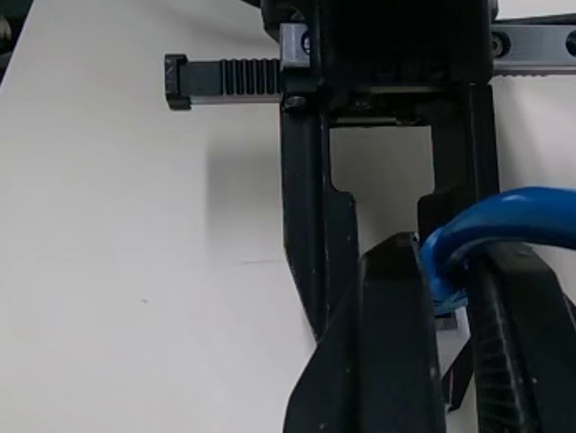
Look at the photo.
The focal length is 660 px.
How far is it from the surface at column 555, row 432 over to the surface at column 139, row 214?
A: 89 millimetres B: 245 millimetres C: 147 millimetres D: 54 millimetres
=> C
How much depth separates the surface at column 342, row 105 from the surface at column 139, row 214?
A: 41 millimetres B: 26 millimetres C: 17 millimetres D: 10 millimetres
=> A
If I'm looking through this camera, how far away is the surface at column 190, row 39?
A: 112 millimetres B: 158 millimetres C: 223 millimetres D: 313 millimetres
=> C
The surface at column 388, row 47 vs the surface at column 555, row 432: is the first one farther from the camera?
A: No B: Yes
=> B
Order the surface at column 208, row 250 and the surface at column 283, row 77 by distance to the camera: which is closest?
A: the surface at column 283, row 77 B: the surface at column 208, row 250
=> A
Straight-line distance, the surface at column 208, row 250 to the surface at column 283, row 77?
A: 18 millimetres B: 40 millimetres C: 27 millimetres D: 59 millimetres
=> D
